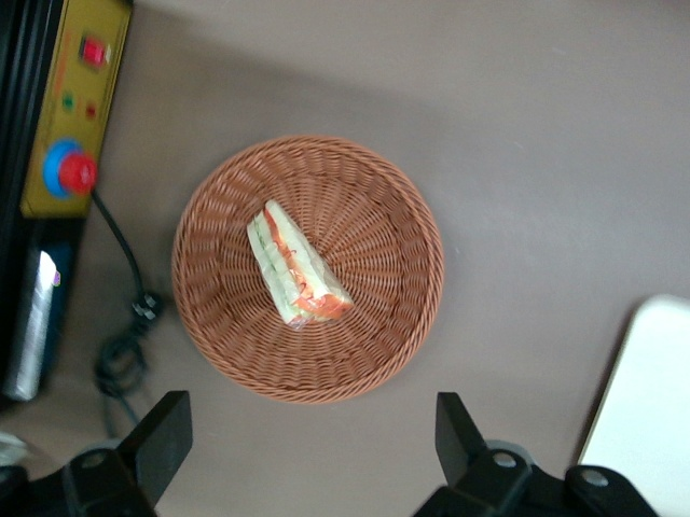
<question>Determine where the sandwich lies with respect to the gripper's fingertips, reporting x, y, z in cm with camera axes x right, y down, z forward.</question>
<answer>(-3.5, -4.9, 23.1)</answer>
